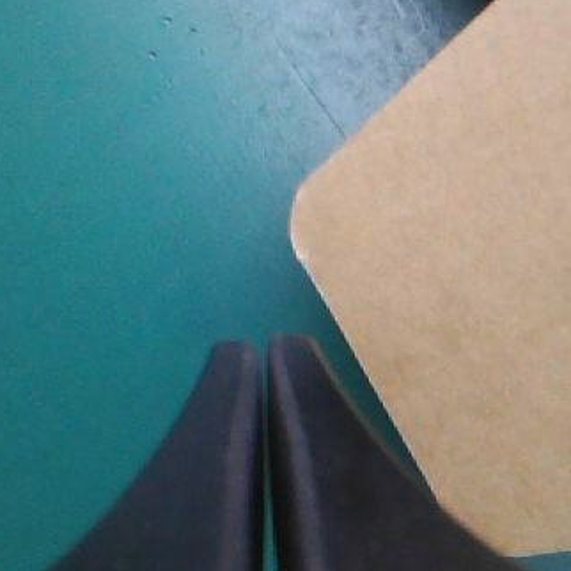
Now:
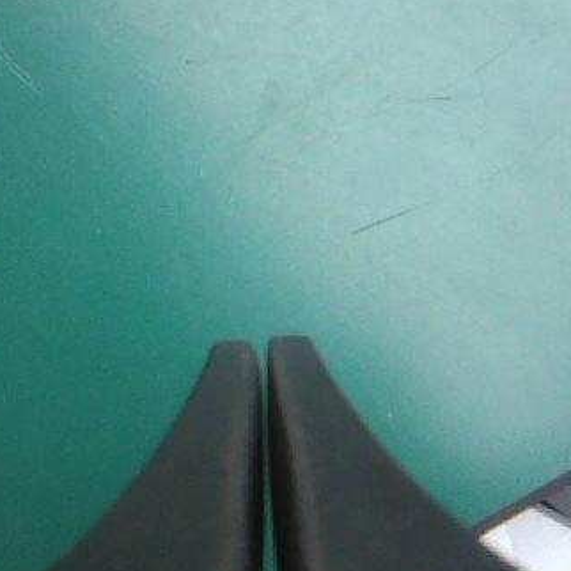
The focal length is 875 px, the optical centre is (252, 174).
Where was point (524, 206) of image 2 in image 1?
out of view
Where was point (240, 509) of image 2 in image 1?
on the gripper
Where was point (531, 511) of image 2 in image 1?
out of view
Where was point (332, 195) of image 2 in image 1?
out of view
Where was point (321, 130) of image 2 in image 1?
out of view
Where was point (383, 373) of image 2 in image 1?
out of view
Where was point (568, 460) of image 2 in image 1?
out of view
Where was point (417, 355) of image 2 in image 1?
out of view
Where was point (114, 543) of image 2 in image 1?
on the gripper
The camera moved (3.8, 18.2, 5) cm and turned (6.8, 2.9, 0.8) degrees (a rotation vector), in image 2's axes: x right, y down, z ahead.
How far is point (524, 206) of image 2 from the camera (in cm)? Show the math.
Same point in image 1: out of view, so can't triangulate
Estimated depth ≈ 20.5 cm
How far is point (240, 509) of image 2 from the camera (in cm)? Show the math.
Same point in image 1: it moves with the camera, so can't triangulate
Estimated depth ≈ 7.8 cm
